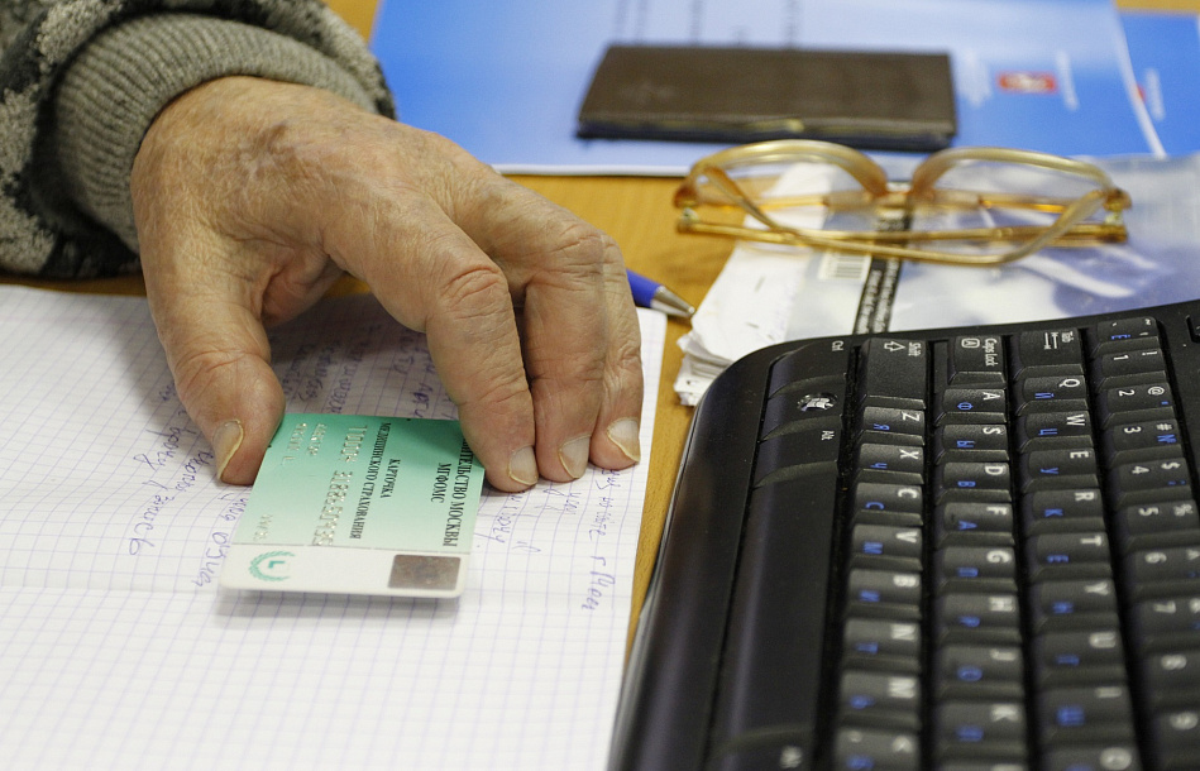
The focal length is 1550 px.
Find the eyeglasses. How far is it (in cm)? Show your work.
Position in the image: (903, 212)
Endpoints: (675, 194), (1123, 209)
Size in the image = √((1123 - 675)² + (209 - 194)²) = 448 px
Physical size ≈ 13.8 cm
Depth = focal length · physical size / size in the image = 1550 · 13.8 / 448 = 47.7 cm
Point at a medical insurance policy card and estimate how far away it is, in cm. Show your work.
Position in the image: (358, 509)
Endpoints: (234, 535), (482, 484)
Size in the image = √((482 - 234)² + (535 - 484)²) = 253 px
Physical size ≈ 5.9 cm
Depth = focal length · physical size / size in the image = 1550 · 5.9 / 253 = 36.1 cm
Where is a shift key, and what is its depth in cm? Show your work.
Position in the image: (894, 373)
Endpoints: (881, 338), (908, 408)
Size in the image = √((908 - 881)² + (408 - 338)²) = 75 px
Physical size ≈ 1.8 cm
Depth = focal length · physical size / size in the image = 1550 · 1.8 / 75 = 37.2 cm
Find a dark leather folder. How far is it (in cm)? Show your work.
Position in the image: (771, 95)
Endpoints: (589, 91), (954, 99)
Size in the image = √((954 - 589)² + (99 - 91)²) = 365 px
Physical size ≈ 12.6 cm
Depth = focal length · physical size / size in the image = 1550 · 12.6 / 365 = 53.5 cm
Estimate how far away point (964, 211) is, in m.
0.48
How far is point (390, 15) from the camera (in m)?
0.61
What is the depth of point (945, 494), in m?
0.34
